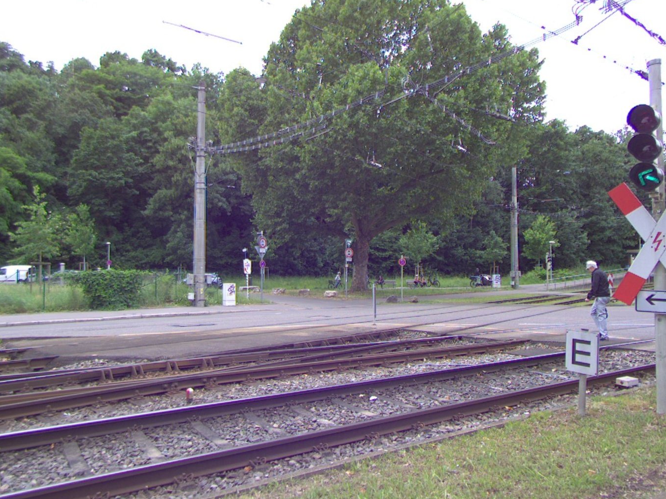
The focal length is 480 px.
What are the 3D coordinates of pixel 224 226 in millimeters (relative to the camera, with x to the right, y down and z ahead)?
(-13835, -2792, 60731)

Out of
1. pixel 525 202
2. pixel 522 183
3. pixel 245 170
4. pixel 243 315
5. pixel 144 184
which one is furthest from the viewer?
pixel 522 183

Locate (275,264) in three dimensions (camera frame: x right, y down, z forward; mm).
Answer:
(-6714, 1611, 55447)

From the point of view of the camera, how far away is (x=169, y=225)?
47.9 m

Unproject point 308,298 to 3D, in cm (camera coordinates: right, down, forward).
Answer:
(-149, 280, 2863)

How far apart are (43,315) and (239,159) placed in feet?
76.2

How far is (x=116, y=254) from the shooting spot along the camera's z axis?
49629 millimetres

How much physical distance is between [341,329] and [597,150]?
6303cm

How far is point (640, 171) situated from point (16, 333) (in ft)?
256

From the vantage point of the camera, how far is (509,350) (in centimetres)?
1059

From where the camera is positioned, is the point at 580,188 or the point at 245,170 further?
the point at 580,188

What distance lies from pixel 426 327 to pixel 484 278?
35.9 meters

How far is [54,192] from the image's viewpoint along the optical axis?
175 ft

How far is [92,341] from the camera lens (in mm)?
9835

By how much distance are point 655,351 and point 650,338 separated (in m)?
1.60

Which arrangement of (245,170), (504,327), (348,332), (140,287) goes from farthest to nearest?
(245,170), (140,287), (504,327), (348,332)

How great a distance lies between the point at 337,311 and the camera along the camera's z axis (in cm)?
1875

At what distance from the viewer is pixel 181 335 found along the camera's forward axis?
11.1 meters

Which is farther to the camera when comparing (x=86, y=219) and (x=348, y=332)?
(x=86, y=219)

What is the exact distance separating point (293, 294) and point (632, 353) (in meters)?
24.1

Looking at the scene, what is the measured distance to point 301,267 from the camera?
57410mm

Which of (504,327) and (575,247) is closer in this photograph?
(504,327)

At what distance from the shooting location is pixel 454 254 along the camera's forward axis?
2378 inches
